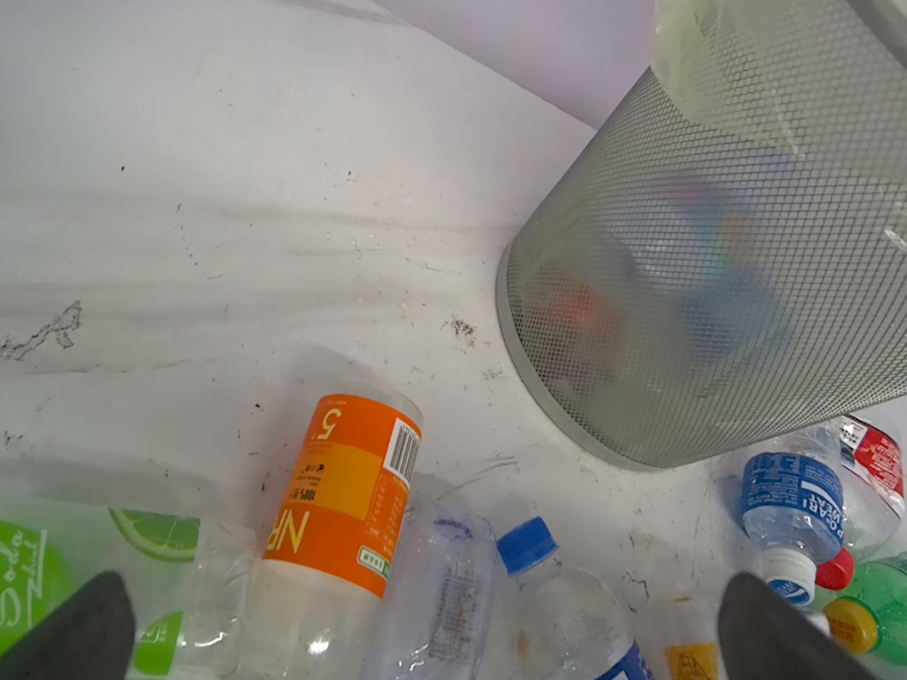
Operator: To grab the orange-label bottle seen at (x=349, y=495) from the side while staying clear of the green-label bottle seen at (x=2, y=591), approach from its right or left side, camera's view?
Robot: right
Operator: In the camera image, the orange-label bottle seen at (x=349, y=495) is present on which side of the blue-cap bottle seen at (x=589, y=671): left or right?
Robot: left
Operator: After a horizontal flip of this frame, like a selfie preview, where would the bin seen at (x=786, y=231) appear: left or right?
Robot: left
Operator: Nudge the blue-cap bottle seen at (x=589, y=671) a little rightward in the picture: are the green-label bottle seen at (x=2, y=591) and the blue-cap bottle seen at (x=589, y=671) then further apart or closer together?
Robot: further apart
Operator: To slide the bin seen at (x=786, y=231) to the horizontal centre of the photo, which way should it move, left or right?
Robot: left
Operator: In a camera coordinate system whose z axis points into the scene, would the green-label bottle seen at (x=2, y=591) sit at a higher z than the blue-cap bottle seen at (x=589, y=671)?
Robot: no
